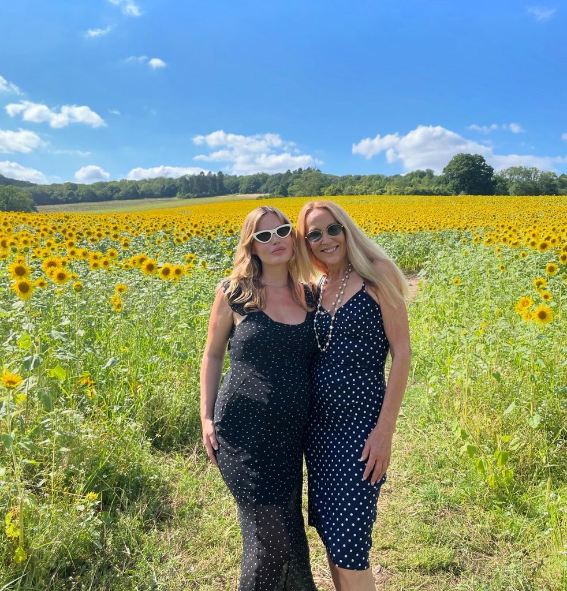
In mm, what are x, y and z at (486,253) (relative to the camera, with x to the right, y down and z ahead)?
(2963, -611, 6785)

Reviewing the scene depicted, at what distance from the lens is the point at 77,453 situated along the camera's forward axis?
264 cm

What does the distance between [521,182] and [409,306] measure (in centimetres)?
5440

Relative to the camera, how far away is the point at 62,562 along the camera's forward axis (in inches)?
84.4

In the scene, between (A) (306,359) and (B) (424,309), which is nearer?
(A) (306,359)

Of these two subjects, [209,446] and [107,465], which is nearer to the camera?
[209,446]

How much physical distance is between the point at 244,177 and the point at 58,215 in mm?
55060

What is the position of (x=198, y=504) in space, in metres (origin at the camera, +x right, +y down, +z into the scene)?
(-0.52, 1.28, 2.85)

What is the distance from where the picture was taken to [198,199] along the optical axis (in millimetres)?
52344

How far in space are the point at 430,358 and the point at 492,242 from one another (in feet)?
15.7

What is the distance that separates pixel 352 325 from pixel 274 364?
0.36 m

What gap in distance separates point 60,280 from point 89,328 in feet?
1.76

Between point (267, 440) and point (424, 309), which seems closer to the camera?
point (267, 440)

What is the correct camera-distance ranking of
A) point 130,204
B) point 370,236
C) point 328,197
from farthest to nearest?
point 130,204 → point 328,197 → point 370,236

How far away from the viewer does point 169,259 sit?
6.66 m

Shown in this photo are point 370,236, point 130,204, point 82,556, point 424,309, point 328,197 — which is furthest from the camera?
point 130,204

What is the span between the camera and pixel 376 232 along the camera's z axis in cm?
1354

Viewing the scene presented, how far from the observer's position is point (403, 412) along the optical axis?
397 cm

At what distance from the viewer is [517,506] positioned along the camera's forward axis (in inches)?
104

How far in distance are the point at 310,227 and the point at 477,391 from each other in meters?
1.98

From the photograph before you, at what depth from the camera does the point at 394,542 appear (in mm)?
2547

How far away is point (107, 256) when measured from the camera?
5.61m

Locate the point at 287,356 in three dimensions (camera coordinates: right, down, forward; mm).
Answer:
(18, 256, 1956)
